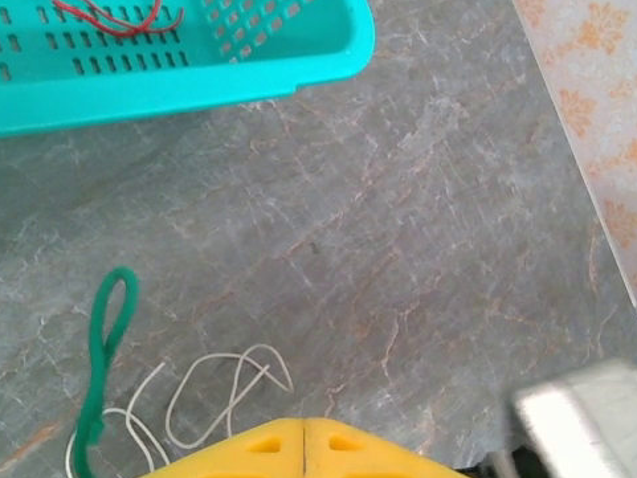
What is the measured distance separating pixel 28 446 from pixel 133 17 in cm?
23.5

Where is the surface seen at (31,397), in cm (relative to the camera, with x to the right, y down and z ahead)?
(-13.1, 7.2, 22.8)

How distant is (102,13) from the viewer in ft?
0.944

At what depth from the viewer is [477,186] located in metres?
0.447

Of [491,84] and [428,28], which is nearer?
[428,28]

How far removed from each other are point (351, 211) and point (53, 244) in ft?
0.626

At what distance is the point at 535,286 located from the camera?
18.07 inches

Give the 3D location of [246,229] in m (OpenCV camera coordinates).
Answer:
(-0.043, -0.005, 0.312)

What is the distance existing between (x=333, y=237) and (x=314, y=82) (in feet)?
0.447

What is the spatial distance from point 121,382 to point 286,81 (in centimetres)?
16.4

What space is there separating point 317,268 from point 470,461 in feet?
0.587

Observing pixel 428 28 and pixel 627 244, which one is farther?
pixel 627 244

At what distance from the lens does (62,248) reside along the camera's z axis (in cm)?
25.2

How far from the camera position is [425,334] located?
373mm

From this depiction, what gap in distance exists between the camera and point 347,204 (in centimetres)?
36.2

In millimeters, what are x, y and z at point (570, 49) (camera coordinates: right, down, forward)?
(289, -218, 613)

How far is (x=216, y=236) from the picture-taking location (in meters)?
0.300

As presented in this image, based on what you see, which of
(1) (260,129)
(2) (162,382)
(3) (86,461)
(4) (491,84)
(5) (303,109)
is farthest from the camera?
(4) (491,84)

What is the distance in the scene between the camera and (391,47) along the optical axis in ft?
1.407

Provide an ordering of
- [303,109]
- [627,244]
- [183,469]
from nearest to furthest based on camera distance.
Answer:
1. [183,469]
2. [303,109]
3. [627,244]

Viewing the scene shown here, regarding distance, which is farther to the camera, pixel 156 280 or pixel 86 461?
pixel 156 280

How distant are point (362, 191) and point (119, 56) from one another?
7.03 inches

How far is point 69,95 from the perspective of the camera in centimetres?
16.6
